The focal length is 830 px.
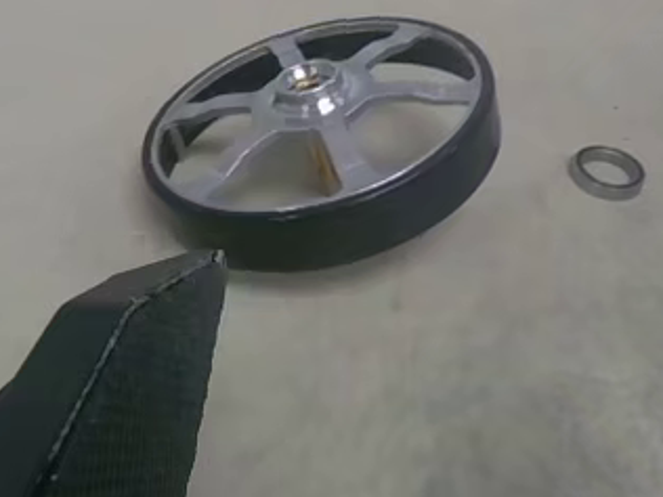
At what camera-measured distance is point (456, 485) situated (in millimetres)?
152

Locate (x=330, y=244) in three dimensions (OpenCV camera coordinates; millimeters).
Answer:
(0, -1, 169)

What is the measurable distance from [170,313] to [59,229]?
0.128m

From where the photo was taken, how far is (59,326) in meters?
0.077

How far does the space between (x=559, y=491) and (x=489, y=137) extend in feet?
0.247

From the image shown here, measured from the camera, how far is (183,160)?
21.2cm

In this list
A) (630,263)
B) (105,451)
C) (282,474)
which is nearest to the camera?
(105,451)

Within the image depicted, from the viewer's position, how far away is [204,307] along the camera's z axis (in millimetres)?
99

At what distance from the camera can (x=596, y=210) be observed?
211 millimetres

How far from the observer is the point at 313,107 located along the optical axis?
7.41 inches

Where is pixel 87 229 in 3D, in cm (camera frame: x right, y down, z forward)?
(-5.8, -0.5, 20.5)

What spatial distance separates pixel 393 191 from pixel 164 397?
0.090 metres

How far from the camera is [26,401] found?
0.068 meters

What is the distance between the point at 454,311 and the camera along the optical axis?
18.4 centimetres

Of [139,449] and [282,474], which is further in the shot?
[282,474]

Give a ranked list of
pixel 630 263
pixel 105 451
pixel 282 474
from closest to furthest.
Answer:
1. pixel 105 451
2. pixel 282 474
3. pixel 630 263

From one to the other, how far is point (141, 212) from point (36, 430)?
5.79 inches

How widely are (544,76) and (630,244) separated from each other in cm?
8.1

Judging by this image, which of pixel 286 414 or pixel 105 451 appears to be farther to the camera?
pixel 286 414

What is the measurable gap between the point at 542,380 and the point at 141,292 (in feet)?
0.358

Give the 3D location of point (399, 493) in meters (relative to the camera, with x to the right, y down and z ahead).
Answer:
(0.013, 0.044, 0.151)

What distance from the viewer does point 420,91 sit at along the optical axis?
189mm

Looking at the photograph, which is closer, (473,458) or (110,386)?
(110,386)
